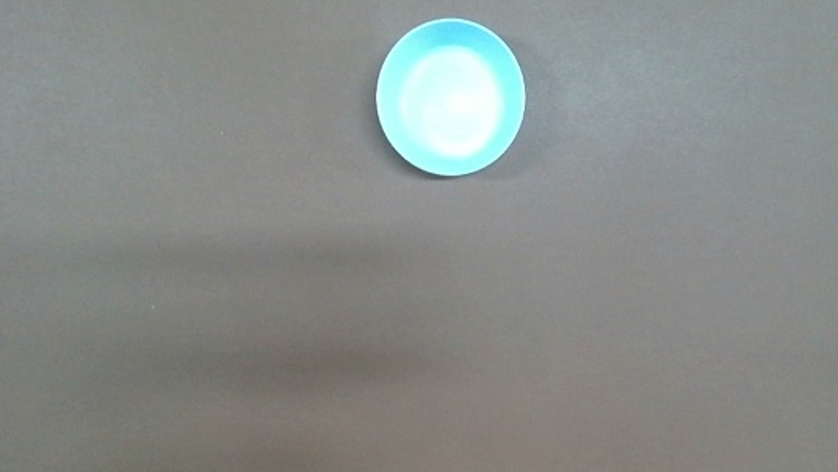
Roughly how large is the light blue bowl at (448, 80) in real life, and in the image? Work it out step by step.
Actual size ~ 12.4 cm
Edges: (450, 19), (450, 174)
Apparent size = 174 - 19 = 155 px
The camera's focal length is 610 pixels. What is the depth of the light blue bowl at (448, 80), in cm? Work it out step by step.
Distance = focal length * actual size / apparent size = 610 * 12.4 / 155 = 48.8 cm
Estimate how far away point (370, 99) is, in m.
0.53
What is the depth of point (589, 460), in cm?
61.3
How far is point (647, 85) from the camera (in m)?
0.52
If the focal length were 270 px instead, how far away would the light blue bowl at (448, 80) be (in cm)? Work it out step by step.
Distance = focal length * actual size / apparent size = 270 * 12.4 / 155 = 21.6 cm
